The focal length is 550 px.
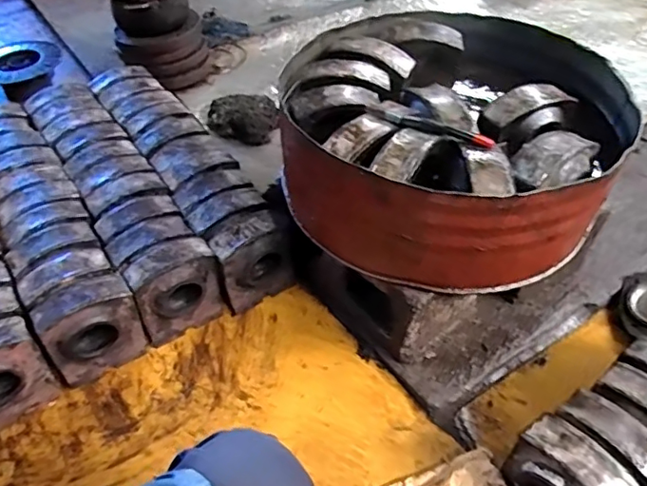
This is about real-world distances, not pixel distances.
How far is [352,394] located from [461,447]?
0.19 metres

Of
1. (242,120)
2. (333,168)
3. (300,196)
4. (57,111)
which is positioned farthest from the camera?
(242,120)

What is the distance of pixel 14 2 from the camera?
6.475ft

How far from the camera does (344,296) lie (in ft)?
3.31

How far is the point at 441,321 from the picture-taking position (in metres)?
0.95

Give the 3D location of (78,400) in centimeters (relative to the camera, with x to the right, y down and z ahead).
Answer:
(-42.3, 27.2, 92.4)

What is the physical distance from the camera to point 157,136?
115.9 centimetres

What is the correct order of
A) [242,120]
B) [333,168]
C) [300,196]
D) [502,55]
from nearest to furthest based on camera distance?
[333,168] → [300,196] → [502,55] → [242,120]

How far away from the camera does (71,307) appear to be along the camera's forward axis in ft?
2.78

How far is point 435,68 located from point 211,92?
0.74 metres

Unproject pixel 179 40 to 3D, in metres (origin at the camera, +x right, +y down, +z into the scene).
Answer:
(-0.384, -0.537, 1.425)

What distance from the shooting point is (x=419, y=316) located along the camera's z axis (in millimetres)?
876

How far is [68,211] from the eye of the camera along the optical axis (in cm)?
103.4

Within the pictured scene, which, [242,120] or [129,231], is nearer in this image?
[129,231]

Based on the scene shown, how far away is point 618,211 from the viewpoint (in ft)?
3.92

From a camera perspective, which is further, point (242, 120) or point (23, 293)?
point (242, 120)

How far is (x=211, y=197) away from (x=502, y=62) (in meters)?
0.59

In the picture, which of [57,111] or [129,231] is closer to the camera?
[129,231]

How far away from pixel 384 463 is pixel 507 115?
0.58 m

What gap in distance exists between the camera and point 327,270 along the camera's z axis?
101.4 cm

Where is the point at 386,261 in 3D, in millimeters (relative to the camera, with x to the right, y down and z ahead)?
(95, 28, 857)

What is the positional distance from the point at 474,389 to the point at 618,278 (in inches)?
15.16

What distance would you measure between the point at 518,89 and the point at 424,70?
22.6 cm
